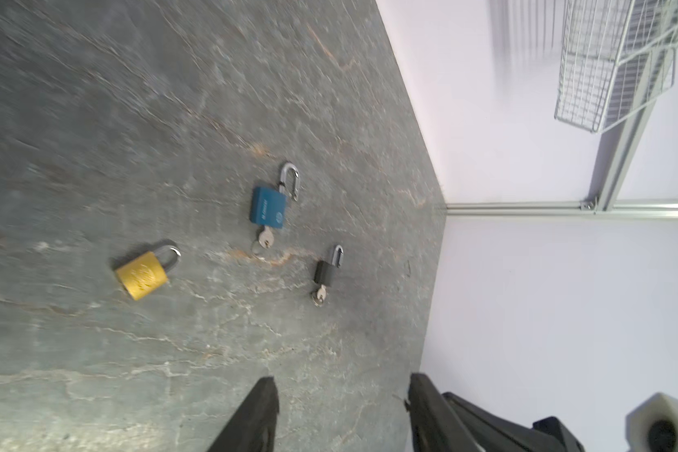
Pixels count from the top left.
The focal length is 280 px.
[request] Turning the camera which way, left or right, would fail to move the brass padlock at (143, 274) toward the centre of the frame?
[reply] right
[request] Moving your eyes downward from the top of the picture, which do you hit first: the blue padlock at (269, 201) or the brass padlock at (143, 274)?
[reply] the blue padlock
[request] Which one, the brass padlock at (143, 274) or the blue padlock at (269, 201), is not the rightmost of the two?
[reply] the brass padlock
